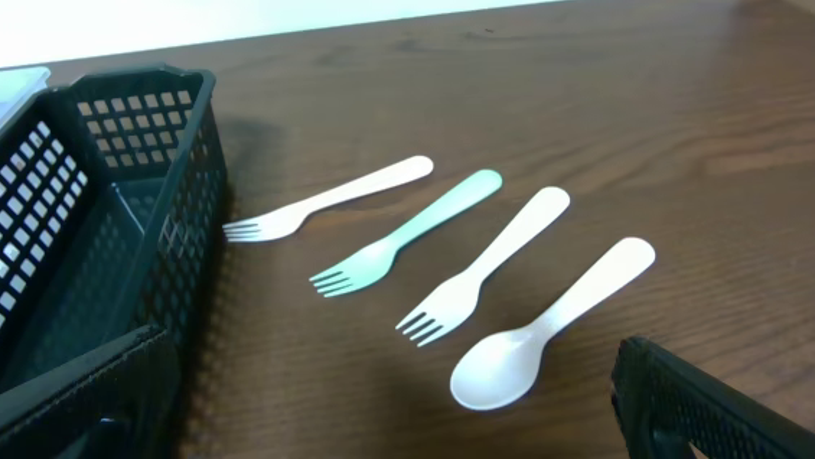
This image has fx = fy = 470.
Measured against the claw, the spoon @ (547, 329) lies right.
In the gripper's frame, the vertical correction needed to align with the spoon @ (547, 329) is 0.10 m down.
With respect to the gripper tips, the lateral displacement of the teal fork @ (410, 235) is 0.01 m to the right.
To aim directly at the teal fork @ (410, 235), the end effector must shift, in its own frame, down.
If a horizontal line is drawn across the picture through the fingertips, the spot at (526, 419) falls below it.
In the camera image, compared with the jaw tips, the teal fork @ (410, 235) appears higher.
